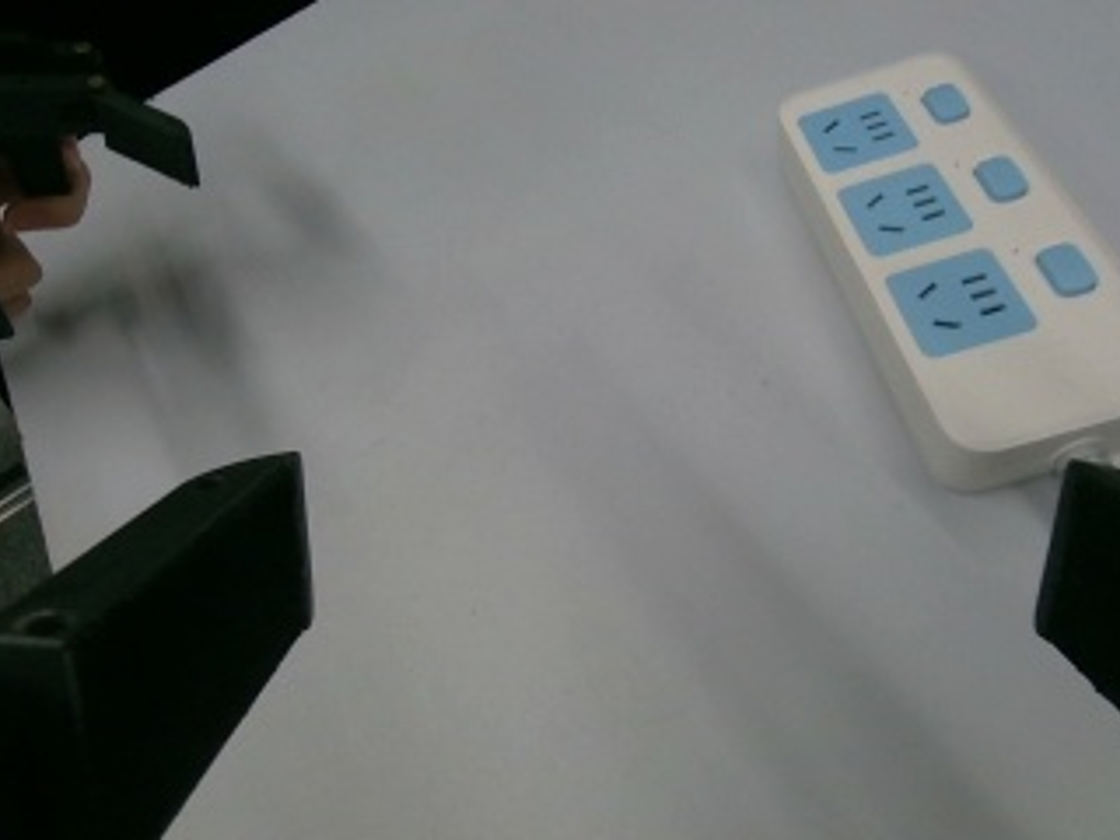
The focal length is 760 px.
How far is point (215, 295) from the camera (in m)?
0.362
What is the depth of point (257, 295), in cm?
35.5
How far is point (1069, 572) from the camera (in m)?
0.089
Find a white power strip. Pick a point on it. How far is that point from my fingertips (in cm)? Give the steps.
Where the fingertips would meet: pixel (654, 464), depth ≈ 11.2 cm
White power strip: pixel (1030, 355), depth ≈ 21.7 cm
Forward = object depth - fingertip depth = 21.7 - 11.2 = 10.5 cm
Right of the fingertips ≈ 11.7 cm
Down from the fingertips ≈ -2.5 cm
Distance = sqrt(forward^2 + right^2 + down^2) = sqrt(10.5^2 + 11.7^2 + (-2.5)^2) = 15.9 cm
